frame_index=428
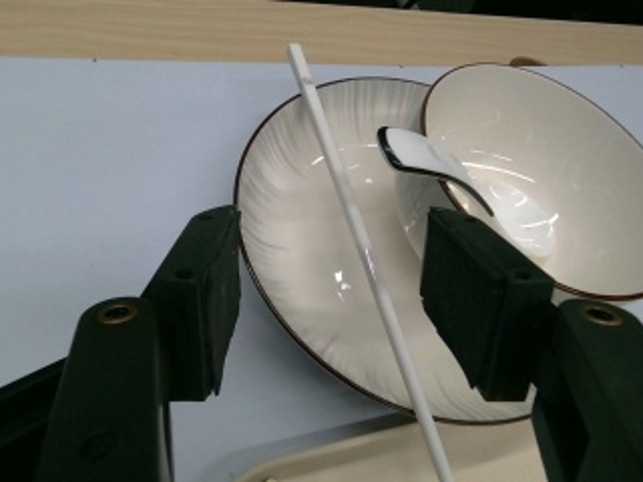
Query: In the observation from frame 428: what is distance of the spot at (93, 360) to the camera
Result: 0.061 m
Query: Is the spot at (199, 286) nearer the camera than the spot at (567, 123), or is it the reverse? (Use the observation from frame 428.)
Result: the spot at (199, 286)
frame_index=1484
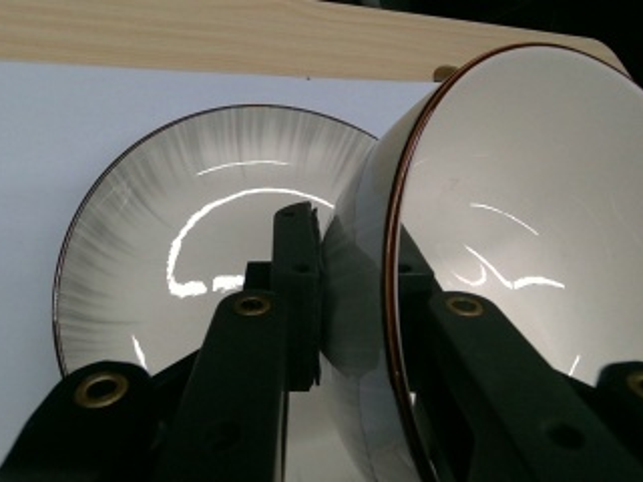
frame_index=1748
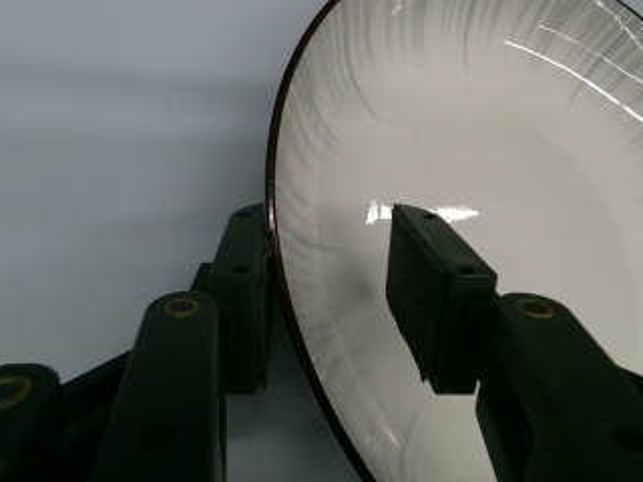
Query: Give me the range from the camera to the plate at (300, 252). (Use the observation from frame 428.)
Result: 0.203 m
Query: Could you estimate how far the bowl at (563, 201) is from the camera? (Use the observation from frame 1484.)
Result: 0.160 m
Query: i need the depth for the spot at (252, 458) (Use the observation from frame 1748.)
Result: 0.099 m
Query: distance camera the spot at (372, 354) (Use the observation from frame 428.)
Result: 0.185 m
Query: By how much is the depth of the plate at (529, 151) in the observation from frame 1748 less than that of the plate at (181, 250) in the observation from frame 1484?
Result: 0.034 m
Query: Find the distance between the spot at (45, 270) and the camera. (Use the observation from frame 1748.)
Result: 0.095 m
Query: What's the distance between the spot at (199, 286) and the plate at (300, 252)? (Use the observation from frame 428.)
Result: 0.128 m
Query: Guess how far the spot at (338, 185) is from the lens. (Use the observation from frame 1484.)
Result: 0.227 m
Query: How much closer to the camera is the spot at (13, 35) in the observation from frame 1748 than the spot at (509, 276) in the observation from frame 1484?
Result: 0.064 m
